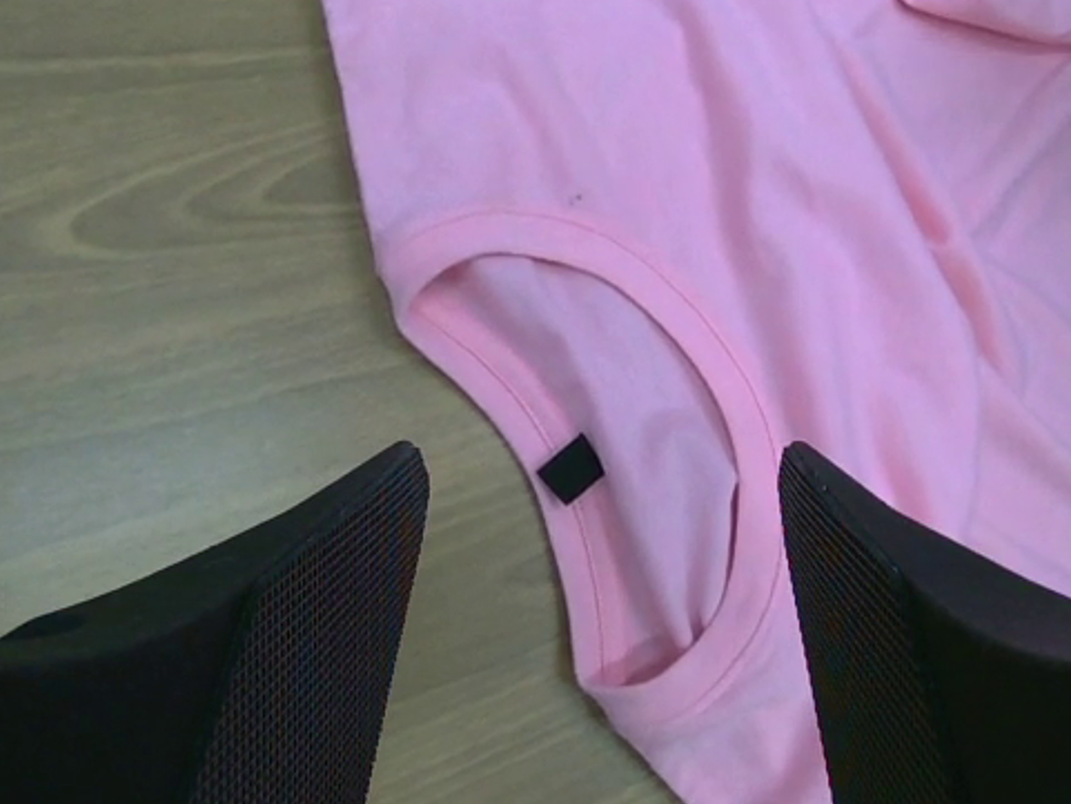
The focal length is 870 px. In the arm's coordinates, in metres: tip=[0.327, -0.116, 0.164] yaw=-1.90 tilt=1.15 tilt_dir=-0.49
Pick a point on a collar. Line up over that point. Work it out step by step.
Collar: pixel (673, 308)
Going straight down, the gripper lands at: (463, 501)
Error right in the picture ≈ 0.073 m
Error up in the picture ≈ 0.070 m
Picture right, in the arm's axes = (cos(yaw), sin(yaw)) = (cos(-1.90), sin(-1.90)) = (-0.323, -0.946)
Picture up, in the arm's axes = (-sin(yaw), cos(yaw)) = (0.946, -0.323)
Move = error right × picture right + error up × picture up = 0.073 × (-0.323, -0.946) + 0.070 × (0.946, -0.323) = (0.043, -0.092) m
Target = tip + move = (0.327, -0.116) + (0.043, -0.092) = (0.370, -0.208) m
Length of the move = √(0.043² + (-0.092)²) = 0.102 m
Lined up already (within 0.02 m)? 0.102 ≥ 0.02, so no
